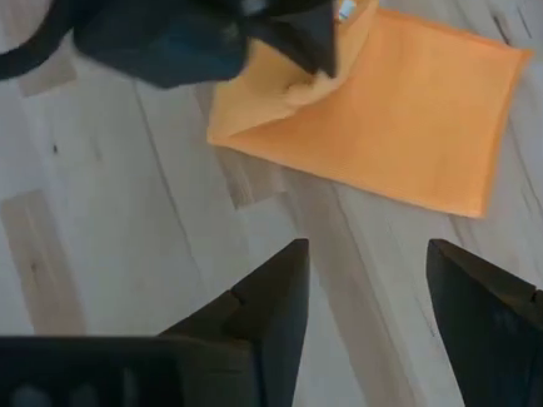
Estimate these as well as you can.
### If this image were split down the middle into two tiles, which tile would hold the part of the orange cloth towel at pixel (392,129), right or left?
Right.

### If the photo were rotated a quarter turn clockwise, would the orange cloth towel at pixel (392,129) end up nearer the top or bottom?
Bottom.

